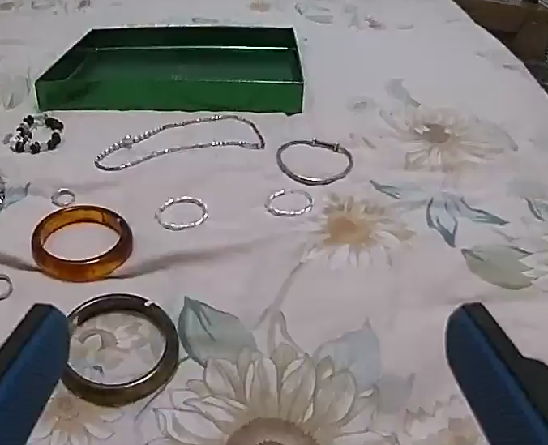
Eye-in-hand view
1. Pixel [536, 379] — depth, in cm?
7.9 cm
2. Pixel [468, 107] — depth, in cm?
54.7 cm
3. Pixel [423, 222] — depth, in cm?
37.3 cm
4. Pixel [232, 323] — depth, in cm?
30.0 cm
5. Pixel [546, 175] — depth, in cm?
43.1 cm
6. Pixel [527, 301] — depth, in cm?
30.4 cm
